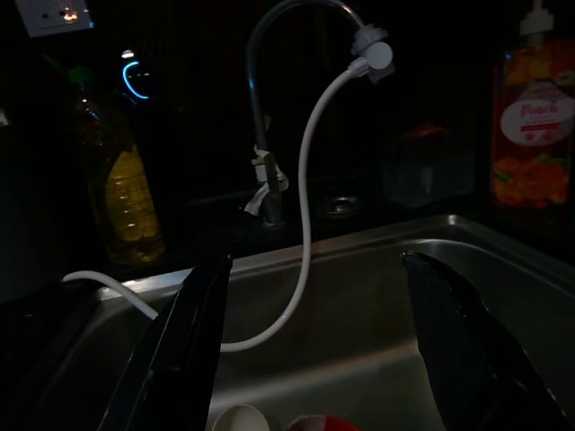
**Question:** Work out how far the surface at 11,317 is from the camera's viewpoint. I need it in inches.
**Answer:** 15.6 inches

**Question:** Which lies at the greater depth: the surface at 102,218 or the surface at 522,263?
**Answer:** the surface at 102,218

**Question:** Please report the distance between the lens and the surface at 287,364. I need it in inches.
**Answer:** 19.8 inches

